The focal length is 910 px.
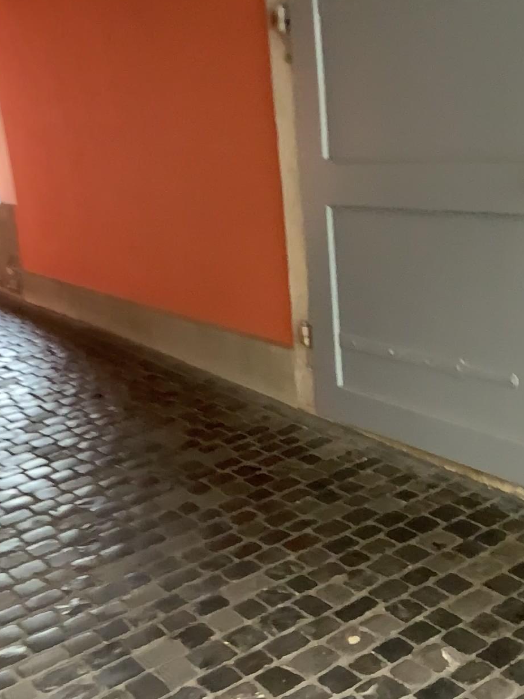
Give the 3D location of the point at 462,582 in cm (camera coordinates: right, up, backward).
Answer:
(55, -64, -248)

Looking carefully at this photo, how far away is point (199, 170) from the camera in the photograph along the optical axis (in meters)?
4.02

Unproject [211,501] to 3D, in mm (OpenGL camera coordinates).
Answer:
(-169, -514, -3047)

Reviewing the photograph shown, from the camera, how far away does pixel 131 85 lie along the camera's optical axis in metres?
4.32

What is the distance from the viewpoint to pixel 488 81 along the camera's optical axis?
2.64 meters

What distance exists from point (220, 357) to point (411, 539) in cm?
171

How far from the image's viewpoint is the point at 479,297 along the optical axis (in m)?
2.86

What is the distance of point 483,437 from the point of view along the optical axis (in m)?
2.98

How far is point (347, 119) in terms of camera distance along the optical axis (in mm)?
3153

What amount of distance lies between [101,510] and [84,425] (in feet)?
2.64

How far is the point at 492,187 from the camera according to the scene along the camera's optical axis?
2714 mm

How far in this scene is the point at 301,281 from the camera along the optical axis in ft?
11.8

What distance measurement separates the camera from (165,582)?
2587 mm

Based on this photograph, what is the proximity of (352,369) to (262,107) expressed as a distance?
1.08 meters

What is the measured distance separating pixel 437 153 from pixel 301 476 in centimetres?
117

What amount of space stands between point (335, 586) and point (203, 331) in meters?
2.01

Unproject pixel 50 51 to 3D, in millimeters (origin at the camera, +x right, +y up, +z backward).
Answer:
(-1141, 1604, -4957)
